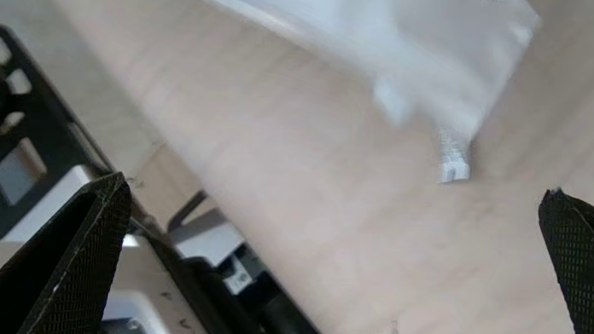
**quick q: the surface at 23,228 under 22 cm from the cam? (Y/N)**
N

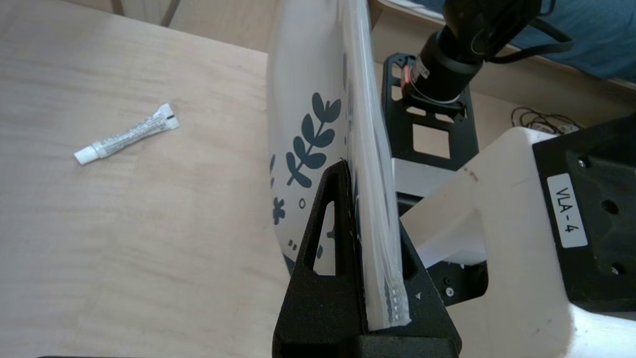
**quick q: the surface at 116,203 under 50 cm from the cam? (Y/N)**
Y

